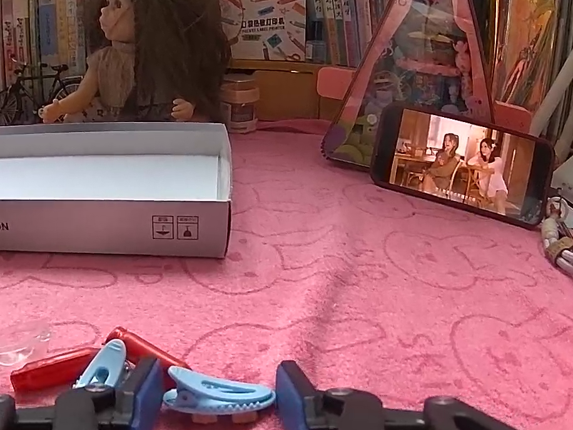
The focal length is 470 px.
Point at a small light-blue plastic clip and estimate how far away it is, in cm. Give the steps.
Position in the image: (197, 392)
Edges: (175, 388), (265, 408)
Span in pixels = sqrt((265 - 175)^2 + (408 - 388)^2) = 92 px
Actual span: about 3.2 cm
Distance = focal length * actual span / span in pixels = 470 * 3.2 / 92 = 16.3 cm
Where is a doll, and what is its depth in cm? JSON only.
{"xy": [159, 62], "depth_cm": 48.7}
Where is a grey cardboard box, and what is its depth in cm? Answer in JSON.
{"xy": [20, 208], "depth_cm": 26.1}
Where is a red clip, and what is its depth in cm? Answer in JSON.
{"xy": [59, 370], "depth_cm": 17.6}
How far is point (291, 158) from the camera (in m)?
0.487
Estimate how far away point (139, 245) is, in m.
0.273
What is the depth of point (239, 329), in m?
0.218
